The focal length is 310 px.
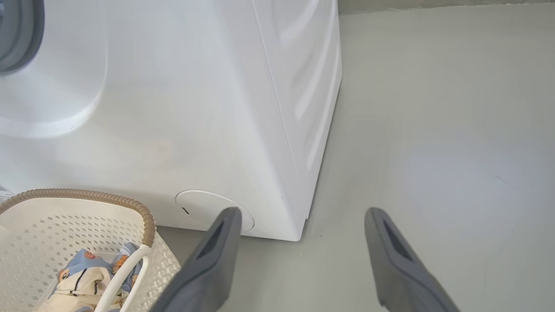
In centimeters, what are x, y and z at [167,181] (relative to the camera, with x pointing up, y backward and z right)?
(-2.9, -36.5, -12.6)

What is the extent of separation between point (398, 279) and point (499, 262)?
1.231 feet

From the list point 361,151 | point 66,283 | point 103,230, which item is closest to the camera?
point 66,283

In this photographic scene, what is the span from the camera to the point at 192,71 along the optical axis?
230mm

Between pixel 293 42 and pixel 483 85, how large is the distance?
438 mm

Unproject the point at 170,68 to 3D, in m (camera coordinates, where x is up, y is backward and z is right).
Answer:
(0.063, -0.234, -0.078)

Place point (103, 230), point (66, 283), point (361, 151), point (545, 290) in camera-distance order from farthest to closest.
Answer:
1. point (361, 151)
2. point (103, 230)
3. point (66, 283)
4. point (545, 290)

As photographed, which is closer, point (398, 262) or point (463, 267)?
point (398, 262)

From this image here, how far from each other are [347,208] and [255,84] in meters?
0.270

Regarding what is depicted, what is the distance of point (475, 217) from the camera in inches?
15.61

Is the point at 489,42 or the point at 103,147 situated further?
the point at 489,42

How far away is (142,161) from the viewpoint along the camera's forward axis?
0.346 metres

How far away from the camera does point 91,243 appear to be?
1.595 feet

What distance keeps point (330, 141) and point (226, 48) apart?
0.368m

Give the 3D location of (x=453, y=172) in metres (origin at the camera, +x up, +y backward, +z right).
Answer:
(-0.024, -0.453, 0.258)

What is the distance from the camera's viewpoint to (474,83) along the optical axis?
0.579m

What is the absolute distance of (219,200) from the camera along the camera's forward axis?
370 millimetres

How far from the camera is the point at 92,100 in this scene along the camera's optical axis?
0.302m

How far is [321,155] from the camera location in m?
0.499

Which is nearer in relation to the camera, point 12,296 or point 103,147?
point 103,147

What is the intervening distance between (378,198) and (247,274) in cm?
21.2

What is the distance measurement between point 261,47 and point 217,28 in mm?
57

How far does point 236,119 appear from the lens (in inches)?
10.06
